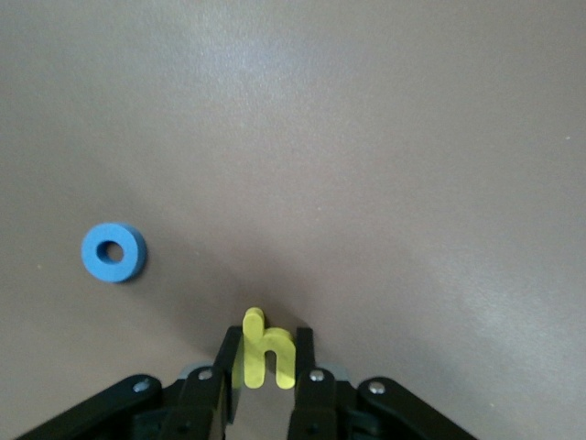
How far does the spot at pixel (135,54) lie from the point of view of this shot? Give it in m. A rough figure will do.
around 0.15 meters
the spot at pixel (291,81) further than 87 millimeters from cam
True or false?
true
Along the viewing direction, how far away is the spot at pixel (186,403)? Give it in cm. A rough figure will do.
around 10 centimeters
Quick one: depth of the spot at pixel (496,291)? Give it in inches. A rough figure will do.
around 6 inches
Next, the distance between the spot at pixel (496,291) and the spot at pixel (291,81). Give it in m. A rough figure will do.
around 0.13 meters
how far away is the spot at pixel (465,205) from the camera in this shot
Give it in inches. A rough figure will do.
around 6 inches
